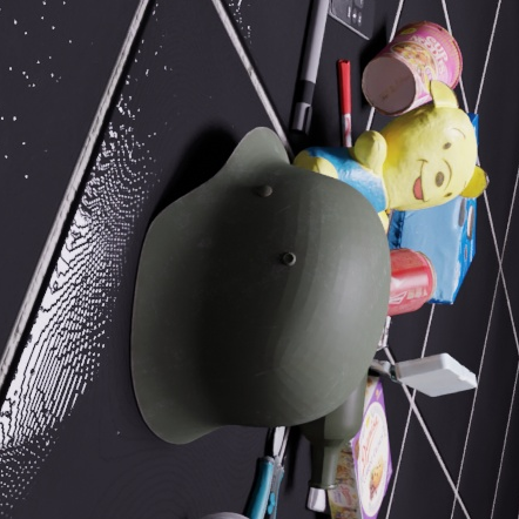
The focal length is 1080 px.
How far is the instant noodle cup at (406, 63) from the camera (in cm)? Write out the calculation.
Opposite edges: (362, 91), (457, 43)
True size ≈ 12.5 cm
Apparent size = √((457 − 362)² + (91 − 43)²) = 106 px
Depth = focal length × true size ÷ apparent size = 1080 × 12.5 ÷ 106 = 127.4 cm
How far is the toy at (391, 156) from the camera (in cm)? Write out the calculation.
Opposite edges: (297, 166), (448, 86)
True size ≈ 17.2 cm
Apparent size = √((448 − 297)² + (166 − 86)²) = 171 px
Depth = focal length × true size ÷ apparent size = 1080 × 17.2 ÷ 171 = 108.6 cm
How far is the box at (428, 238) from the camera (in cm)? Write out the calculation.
Opposite edges: (449, 200), (449, 304)
True size ≈ 13.6 cm
Apparent size = 304 − 200 = 104 px
Depth = focal length × true size ÷ apparent size = 1080 × 13.6 ÷ 104 = 141.2 cm
